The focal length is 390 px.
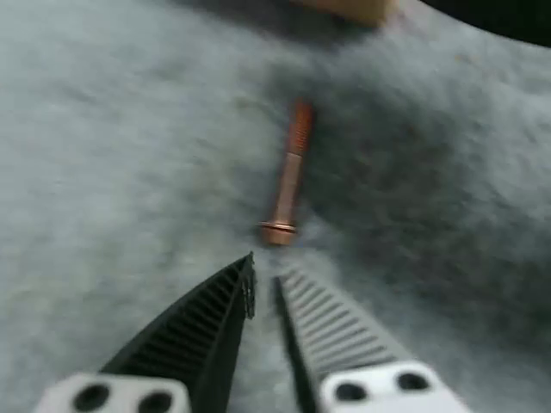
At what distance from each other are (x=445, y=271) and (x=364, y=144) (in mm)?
70

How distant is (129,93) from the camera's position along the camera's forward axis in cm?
24.6

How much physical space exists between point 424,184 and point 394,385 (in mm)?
126

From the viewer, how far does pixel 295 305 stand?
103 mm

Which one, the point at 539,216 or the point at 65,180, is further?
the point at 65,180

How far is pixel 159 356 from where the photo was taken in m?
0.09

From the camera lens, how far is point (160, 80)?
9.43 inches

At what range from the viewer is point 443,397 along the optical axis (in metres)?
0.07

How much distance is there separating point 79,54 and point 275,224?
0.19m

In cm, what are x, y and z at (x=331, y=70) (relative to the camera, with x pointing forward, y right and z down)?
(20.4, 2.9, -7.2)

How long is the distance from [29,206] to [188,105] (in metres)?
0.13

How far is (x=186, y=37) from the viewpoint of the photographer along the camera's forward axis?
0.24 metres

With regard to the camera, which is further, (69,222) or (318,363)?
(69,222)

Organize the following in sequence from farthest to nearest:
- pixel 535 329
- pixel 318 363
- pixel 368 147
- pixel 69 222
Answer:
pixel 69 222 > pixel 368 147 > pixel 535 329 > pixel 318 363

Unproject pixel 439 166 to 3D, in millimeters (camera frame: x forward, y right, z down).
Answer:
(180, 76, -19)

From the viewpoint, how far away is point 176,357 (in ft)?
0.28

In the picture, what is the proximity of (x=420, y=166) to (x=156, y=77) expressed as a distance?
16.5 centimetres

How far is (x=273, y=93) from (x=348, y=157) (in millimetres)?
57

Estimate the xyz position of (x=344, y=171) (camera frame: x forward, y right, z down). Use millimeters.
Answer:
(193, 35, -18)

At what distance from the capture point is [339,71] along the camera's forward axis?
0.664 feet

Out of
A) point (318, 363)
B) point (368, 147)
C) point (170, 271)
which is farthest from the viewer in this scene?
point (170, 271)

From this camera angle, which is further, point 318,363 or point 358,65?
point 358,65

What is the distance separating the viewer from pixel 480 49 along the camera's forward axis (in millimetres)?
183
